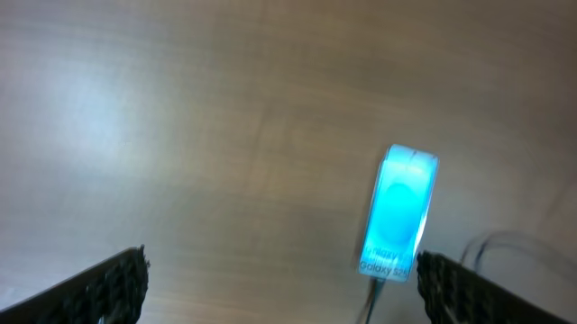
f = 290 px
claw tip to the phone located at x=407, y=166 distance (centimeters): 30.2
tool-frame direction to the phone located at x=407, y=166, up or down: down
